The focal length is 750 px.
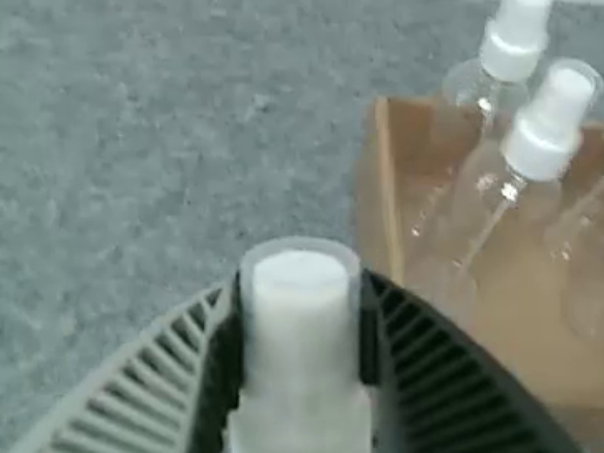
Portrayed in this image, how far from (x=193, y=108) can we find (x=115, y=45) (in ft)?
0.245

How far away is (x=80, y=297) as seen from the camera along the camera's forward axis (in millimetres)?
349

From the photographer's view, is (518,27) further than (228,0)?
No

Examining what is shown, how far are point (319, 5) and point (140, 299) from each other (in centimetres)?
27.7

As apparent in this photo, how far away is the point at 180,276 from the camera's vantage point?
364 mm

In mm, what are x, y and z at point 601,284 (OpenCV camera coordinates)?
(160, 31, 393)

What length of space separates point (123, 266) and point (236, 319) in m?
0.250

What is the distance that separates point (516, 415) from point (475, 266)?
0.995 feet

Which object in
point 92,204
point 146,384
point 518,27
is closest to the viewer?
point 146,384

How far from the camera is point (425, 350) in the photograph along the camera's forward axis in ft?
0.358

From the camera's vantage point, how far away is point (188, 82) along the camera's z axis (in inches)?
18.25

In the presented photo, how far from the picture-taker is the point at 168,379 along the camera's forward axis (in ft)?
0.338

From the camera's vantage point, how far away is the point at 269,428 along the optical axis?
0.431 feet

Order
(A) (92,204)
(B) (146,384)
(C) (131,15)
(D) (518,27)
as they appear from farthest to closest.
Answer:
(C) (131,15) → (A) (92,204) → (D) (518,27) → (B) (146,384)

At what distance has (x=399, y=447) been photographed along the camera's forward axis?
9.2 cm

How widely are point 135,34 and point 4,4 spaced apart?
0.085m

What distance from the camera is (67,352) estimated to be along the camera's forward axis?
0.331 m

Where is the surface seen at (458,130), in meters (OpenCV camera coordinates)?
(0.085, -0.052, 0.397)

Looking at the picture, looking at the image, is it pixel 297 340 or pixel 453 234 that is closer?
pixel 297 340

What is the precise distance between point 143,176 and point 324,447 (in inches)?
11.60

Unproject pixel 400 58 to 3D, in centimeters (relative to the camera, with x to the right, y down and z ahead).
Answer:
(6.8, -11.5, 50.5)

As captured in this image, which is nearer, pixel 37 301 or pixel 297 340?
pixel 297 340

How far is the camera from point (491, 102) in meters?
0.331
